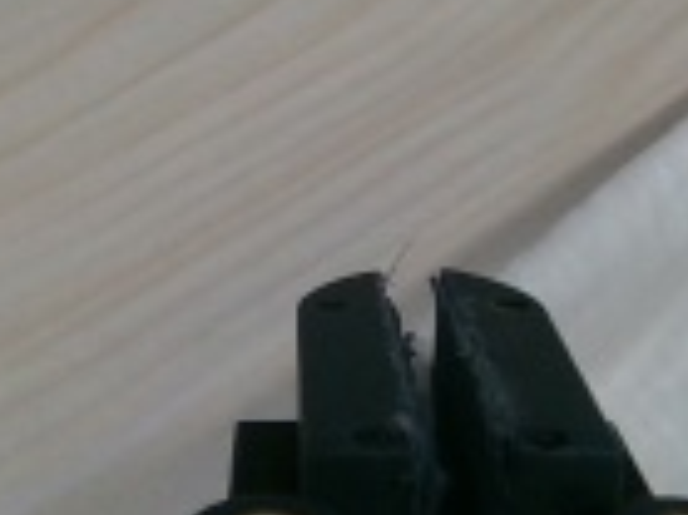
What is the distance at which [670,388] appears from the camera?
17.7 cm

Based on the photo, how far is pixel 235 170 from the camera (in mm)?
196

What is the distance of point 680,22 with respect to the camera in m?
0.224

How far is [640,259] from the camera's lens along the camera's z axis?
0.191 metres

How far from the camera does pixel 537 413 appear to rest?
81 mm

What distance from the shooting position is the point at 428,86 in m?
0.211

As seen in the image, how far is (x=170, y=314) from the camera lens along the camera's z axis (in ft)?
0.587

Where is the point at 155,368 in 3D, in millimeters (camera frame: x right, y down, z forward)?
(-31, 18, 173)

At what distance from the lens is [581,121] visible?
208 mm

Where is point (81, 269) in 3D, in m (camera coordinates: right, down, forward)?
(-0.045, 0.002, 0.183)

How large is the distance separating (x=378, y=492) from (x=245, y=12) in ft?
0.518

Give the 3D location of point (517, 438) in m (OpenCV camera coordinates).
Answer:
(0.012, 0.013, 0.077)

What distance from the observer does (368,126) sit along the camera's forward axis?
0.204 m
